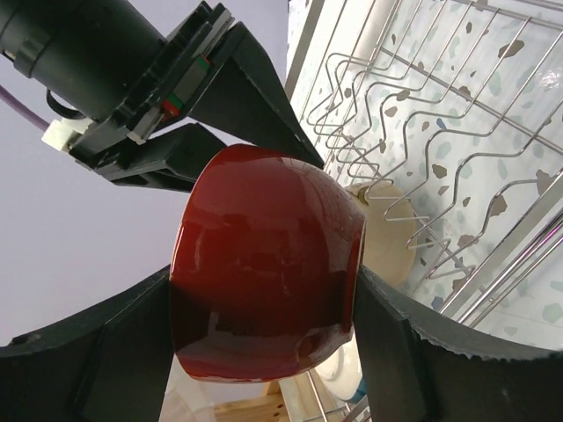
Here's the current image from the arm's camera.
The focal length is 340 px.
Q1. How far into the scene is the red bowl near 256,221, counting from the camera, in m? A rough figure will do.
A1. About 0.12 meters.

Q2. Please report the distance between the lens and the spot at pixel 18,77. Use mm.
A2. About 500 millimeters.

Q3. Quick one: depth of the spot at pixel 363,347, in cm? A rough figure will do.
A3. About 12 centimeters.

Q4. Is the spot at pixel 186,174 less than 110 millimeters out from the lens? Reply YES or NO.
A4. NO.

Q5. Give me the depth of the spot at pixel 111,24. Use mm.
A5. About 145 millimeters.

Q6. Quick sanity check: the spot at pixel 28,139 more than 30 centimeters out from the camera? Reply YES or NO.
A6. YES.

